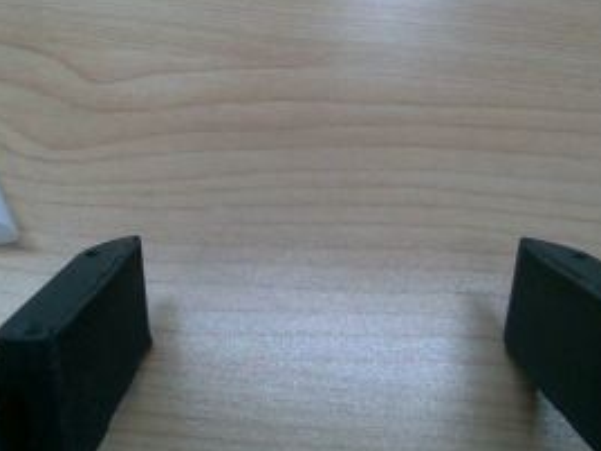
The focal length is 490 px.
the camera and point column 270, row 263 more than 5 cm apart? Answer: Yes.
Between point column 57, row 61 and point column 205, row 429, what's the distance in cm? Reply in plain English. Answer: Going straight from point column 57, row 61 to point column 205, row 429 covers 11.6 cm.
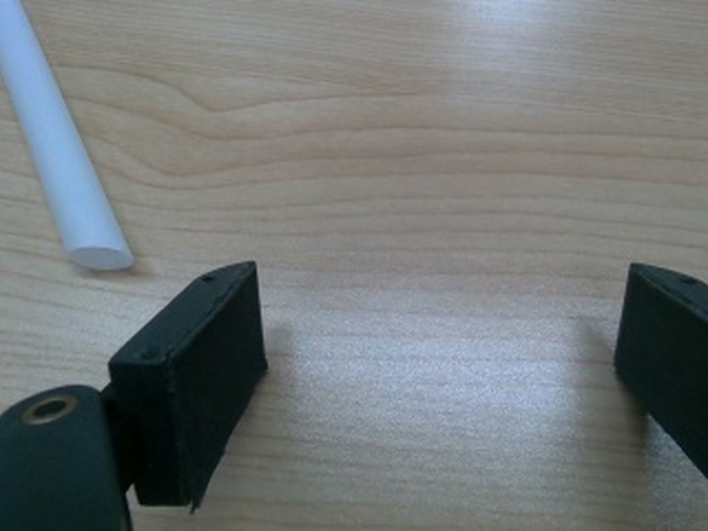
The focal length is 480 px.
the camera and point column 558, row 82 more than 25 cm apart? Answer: No.
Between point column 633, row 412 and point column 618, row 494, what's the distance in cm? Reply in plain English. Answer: Going straight from point column 633, row 412 to point column 618, row 494 covers 1.7 cm.
